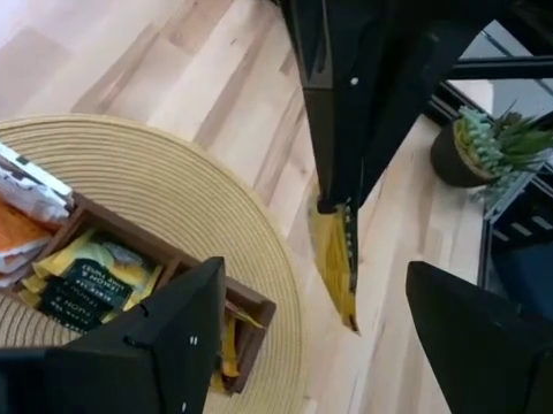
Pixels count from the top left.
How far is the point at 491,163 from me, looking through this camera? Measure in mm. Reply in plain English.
The point at 491,163 sits about 456 mm away.
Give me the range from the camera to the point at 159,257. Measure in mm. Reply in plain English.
I'd estimate 293 mm.
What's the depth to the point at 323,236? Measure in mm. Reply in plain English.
122 mm.
